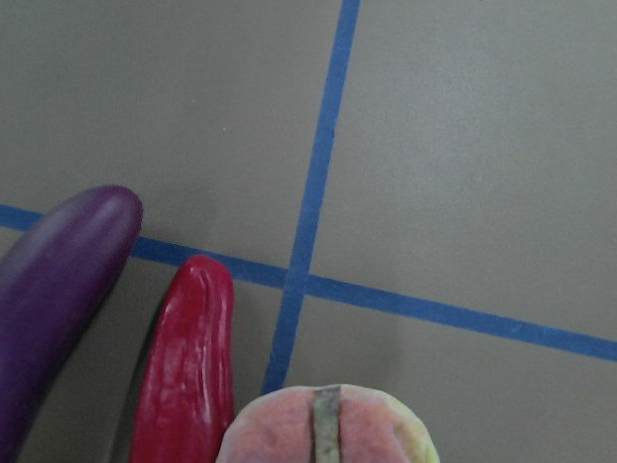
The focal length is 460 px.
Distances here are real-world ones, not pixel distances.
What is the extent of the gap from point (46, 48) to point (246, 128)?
0.11 m

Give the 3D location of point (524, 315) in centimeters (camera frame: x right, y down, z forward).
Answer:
(10.7, 4.2, 22.5)

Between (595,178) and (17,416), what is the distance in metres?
0.29

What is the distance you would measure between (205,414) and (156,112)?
0.481ft

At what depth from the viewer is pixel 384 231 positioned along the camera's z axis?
0.748ft

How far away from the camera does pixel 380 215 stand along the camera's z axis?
23.0 cm

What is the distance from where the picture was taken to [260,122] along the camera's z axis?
0.23 m

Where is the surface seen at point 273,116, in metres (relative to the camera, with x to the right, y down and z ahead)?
(-0.018, -0.060, 0.237)

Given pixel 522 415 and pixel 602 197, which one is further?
pixel 602 197

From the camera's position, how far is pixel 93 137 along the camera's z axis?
22.5 centimetres

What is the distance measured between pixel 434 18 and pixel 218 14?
12.1 cm

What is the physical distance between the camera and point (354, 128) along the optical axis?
9.43 inches

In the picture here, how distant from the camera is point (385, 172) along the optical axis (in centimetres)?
23.6

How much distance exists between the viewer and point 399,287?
22.3 centimetres

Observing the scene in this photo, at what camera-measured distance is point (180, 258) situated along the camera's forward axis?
0.22 metres

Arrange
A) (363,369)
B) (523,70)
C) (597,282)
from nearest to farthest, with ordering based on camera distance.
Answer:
1. (363,369)
2. (597,282)
3. (523,70)

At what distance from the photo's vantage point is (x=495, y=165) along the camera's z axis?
0.796ft

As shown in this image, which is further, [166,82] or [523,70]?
[523,70]

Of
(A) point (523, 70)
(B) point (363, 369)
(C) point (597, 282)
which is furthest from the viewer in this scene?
(A) point (523, 70)

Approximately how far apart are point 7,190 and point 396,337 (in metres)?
0.20

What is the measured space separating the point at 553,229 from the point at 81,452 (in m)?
0.25

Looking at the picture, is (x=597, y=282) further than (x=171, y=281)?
Yes

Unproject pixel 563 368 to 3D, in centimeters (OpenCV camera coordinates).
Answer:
(12.4, 6.7, 22.2)
